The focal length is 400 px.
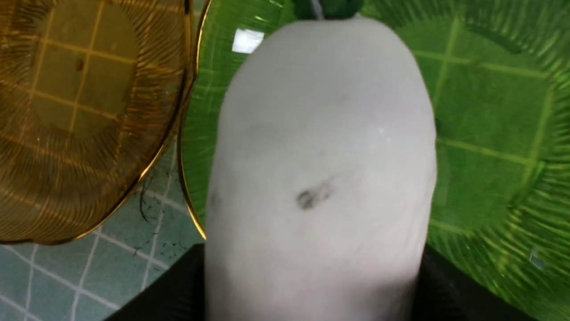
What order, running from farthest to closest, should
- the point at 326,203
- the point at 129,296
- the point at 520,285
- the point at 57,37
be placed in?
the point at 57,37, the point at 129,296, the point at 520,285, the point at 326,203

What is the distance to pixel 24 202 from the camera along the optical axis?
281mm

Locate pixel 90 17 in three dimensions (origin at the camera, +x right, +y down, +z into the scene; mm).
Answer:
(-148, -110, 295)

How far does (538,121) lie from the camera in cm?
18.9

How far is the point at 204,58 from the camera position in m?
0.212

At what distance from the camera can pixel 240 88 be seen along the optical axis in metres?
0.088

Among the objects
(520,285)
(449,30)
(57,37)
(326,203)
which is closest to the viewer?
(326,203)

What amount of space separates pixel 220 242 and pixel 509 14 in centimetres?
18.4

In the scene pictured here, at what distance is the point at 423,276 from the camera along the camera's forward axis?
0.098 metres

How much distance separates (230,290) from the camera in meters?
0.087

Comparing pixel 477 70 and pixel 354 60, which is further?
pixel 477 70

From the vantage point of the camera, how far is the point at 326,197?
7.9cm

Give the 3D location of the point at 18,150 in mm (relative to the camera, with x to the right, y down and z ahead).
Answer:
(-207, -13, 305)

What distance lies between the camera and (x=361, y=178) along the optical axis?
79mm

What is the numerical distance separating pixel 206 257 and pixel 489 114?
6.29 inches

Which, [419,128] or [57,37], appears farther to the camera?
[57,37]

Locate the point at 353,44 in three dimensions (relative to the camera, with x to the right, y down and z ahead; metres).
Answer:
(0.013, -0.026, 0.086)

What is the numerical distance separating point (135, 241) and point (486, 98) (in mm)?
223

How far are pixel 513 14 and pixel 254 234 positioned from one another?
0.182 m

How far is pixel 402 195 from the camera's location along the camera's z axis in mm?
83

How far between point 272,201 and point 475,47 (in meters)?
0.167

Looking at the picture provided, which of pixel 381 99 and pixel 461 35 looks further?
pixel 461 35

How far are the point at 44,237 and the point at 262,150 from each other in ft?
0.763
